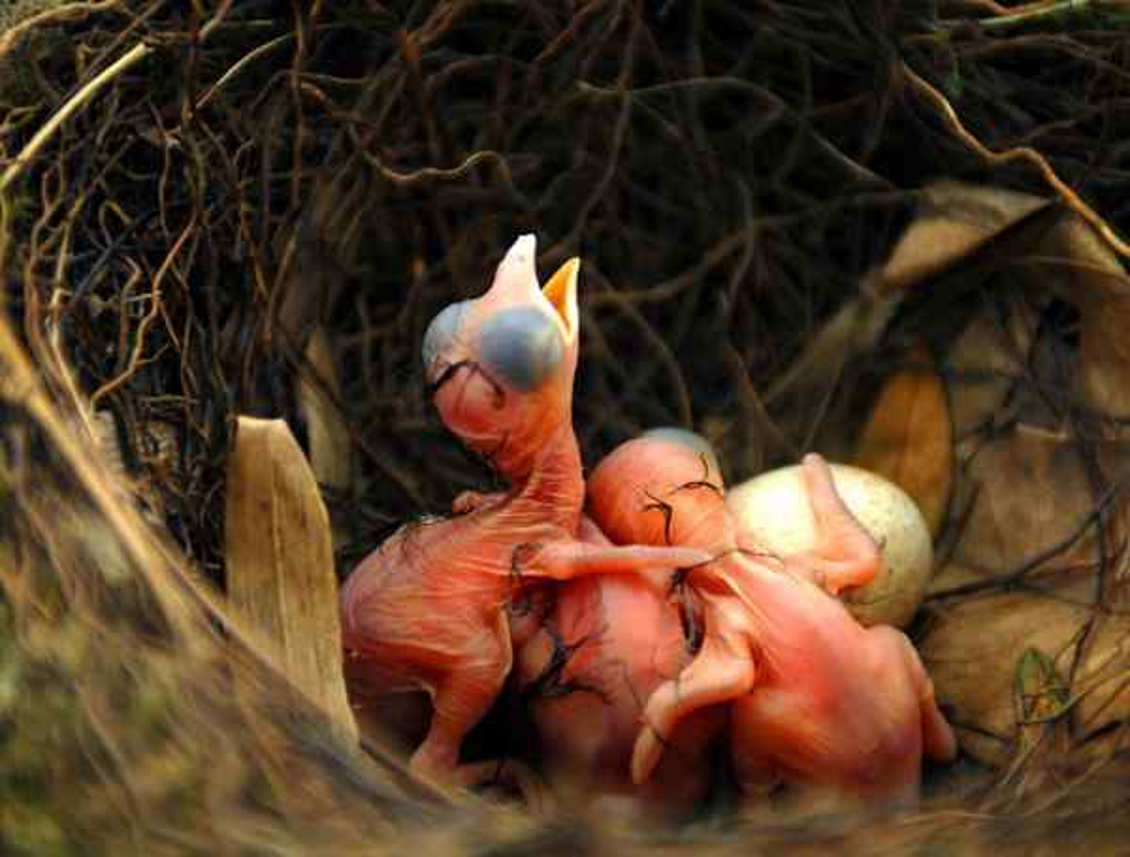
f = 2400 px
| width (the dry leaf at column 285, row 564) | 8 mm |
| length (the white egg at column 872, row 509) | 19 mm |
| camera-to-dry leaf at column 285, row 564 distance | 194 mm |
